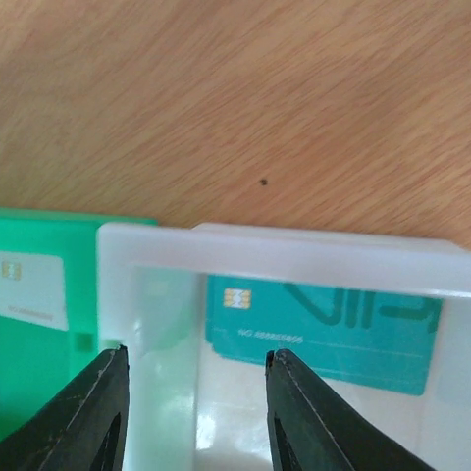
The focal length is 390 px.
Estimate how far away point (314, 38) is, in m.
0.15
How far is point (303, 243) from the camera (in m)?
0.09
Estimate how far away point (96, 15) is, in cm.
17.3
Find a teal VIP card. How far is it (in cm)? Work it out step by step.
Pixel: (359, 338)
Opposite edges: (206, 320), (432, 348)
Size in the image = sqrt((432 - 206)^2 + (348 - 320)^2) = 228 px
True size: about 9.1 cm
Depth = focal length * true size / size in the image = 390 * 9.1 / 228 = 15.6 cm
